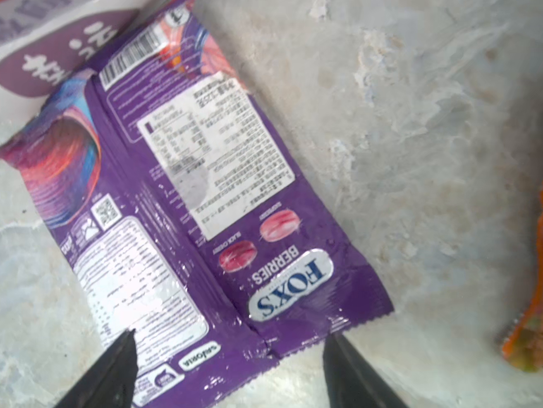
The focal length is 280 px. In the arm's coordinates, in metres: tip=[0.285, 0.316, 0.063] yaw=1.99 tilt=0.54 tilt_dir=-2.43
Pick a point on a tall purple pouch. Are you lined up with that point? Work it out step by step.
Tall purple pouch: at (212, 257)
Going straight down, the gripper lands at: (249, 309)
Error right in the picture: about -0.017 m
Error up in the picture: about 0.023 m
Picture right, in the arm's axes = (cos(yaw), sin(yaw)) = (cos(1.99), sin(1.99)) = (-0.407, 0.913)
Picture up, in the arm's axes = (-sin(yaw), cos(yaw)) = (-0.913, -0.407)
Move = error right * picture right + error up * picture up = -0.017 * (-0.407, 0.913) + 0.023 * (-0.913, -0.407) = (-0.014, -0.025) m
New position = tip + move = (0.285, 0.316) + (-0.014, -0.025) = (0.271, 0.291) m
Distance to move = sqrt((-0.014)^2 + (-0.025)^2) = 0.029 m
Lined up (within 0.02 m)? 0.029 >= 0.02, so no
